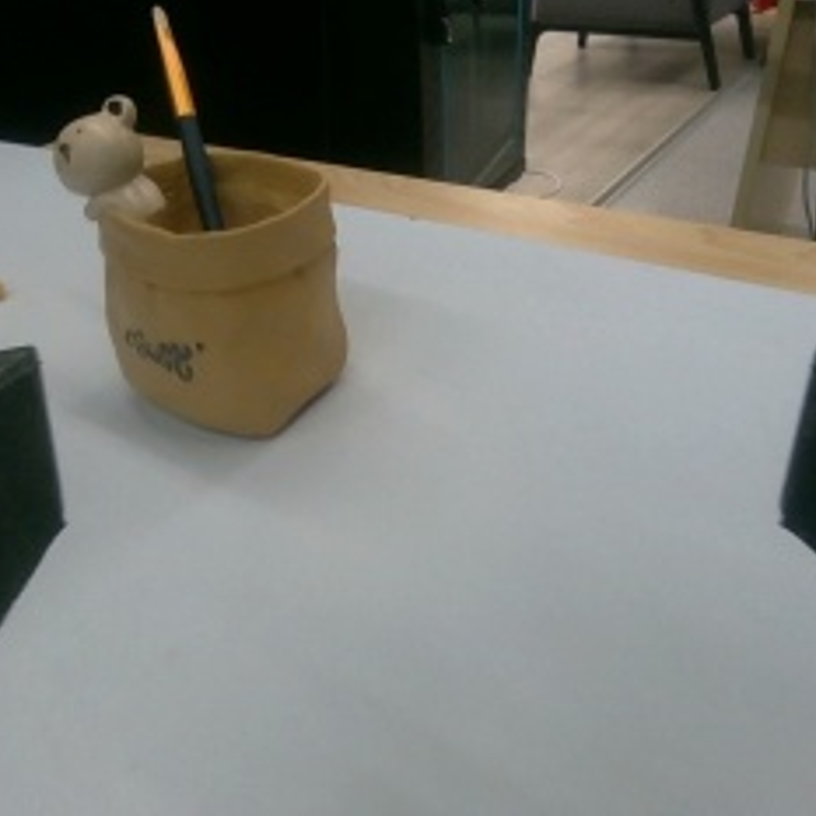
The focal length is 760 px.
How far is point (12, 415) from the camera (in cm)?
8.0
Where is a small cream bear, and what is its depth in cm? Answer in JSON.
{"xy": [96, 148], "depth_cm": 22.8}
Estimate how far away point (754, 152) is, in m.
1.39
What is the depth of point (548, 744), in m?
0.17
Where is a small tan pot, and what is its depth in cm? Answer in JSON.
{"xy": [222, 299], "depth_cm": 23.2}
